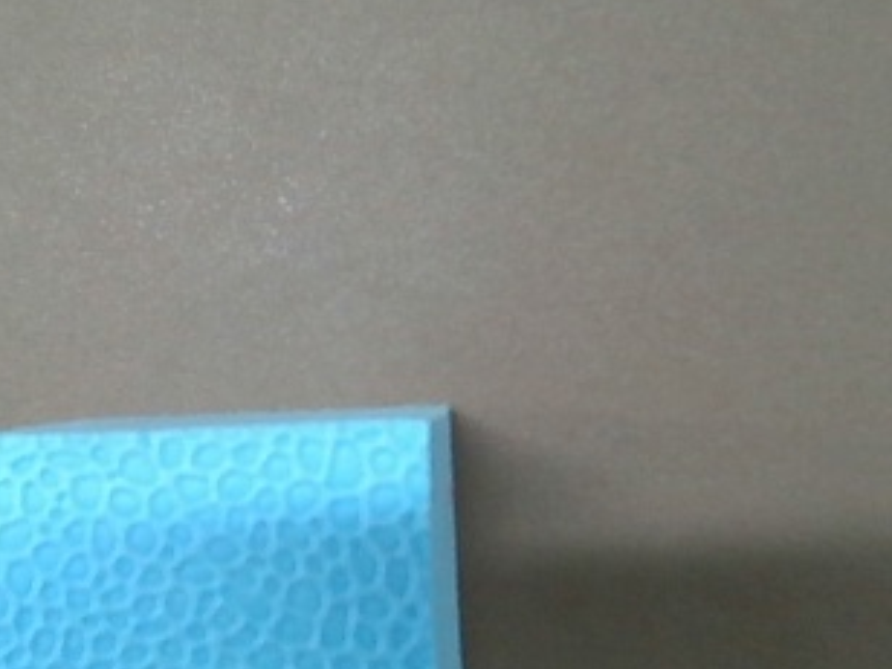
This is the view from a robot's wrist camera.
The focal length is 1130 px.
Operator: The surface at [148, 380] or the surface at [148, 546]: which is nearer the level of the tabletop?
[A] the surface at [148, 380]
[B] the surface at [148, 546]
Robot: A
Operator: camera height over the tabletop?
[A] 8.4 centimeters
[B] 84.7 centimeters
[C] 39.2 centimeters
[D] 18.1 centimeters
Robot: D
